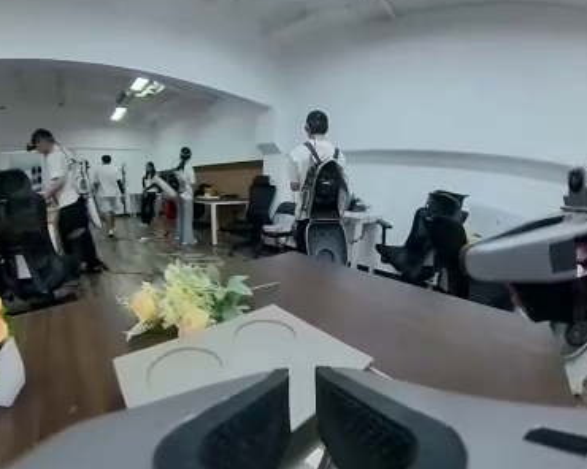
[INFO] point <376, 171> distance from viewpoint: 253 cm
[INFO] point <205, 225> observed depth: 488 cm
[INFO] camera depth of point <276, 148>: 322 cm
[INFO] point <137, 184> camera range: 484 cm
